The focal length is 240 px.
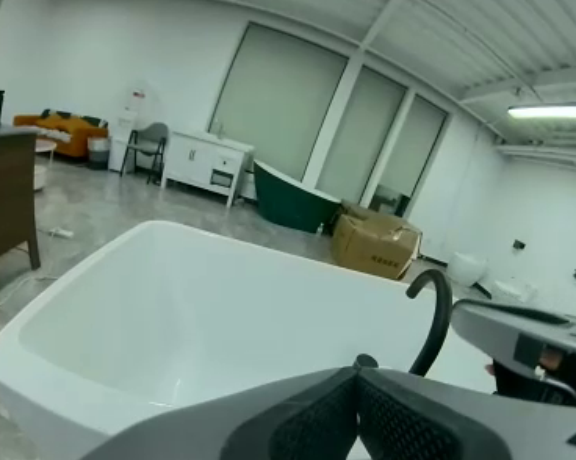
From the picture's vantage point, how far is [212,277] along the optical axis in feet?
3.005

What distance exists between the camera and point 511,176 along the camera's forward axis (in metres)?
3.025

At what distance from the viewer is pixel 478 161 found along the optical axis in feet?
10.830

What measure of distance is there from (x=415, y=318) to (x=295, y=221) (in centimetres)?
233.9

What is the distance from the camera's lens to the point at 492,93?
85.45 inches

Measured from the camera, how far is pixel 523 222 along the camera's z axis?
258.7cm

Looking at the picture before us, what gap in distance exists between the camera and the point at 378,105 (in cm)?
334.4

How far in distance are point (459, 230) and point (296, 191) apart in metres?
3.183

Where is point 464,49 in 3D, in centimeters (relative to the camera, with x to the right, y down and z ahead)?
(191.4, -229.4, 197.7)

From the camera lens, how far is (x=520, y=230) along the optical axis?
2614 millimetres

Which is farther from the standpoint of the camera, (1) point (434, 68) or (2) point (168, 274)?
(1) point (434, 68)

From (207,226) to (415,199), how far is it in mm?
3211

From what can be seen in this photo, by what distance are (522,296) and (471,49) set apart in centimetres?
325.3

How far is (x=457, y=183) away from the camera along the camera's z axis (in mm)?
3459

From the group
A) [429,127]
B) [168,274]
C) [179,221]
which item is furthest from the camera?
[429,127]

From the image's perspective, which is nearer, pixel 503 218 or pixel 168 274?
pixel 168 274

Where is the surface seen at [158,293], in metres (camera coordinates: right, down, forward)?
(-0.492, 0.224, 0.868)

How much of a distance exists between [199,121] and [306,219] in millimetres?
2221

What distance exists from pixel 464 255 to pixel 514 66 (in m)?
2.845

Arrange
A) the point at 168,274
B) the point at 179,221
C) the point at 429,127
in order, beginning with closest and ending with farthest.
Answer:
1. the point at 168,274
2. the point at 179,221
3. the point at 429,127

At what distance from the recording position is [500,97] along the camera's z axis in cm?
229.5

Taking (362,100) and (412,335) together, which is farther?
(362,100)

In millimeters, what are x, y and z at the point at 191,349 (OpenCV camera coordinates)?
(-407, 465, 899)
